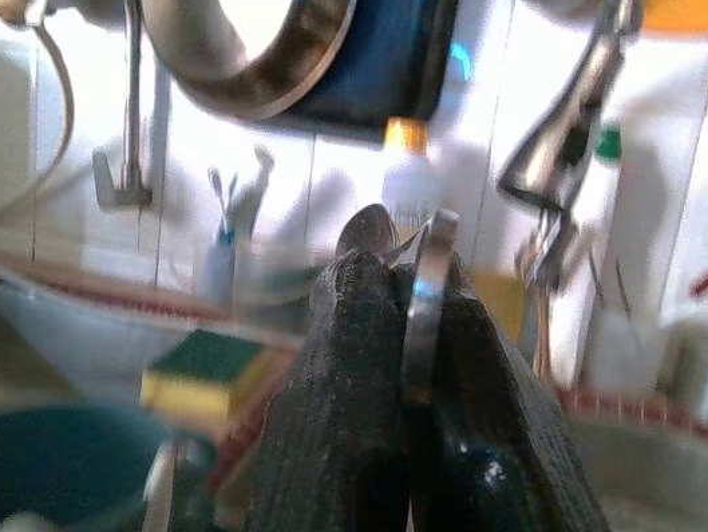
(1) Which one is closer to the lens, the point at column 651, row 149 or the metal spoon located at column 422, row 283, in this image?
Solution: The metal spoon located at column 422, row 283.
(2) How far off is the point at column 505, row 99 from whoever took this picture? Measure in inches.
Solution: 21.4 inches.
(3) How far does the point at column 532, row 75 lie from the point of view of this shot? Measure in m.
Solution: 0.534 meters.
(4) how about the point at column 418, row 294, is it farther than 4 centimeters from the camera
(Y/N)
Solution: Y.
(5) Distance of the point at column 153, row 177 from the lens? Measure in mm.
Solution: 655 millimeters.
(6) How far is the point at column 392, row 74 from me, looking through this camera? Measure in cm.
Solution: 51.7 centimeters.
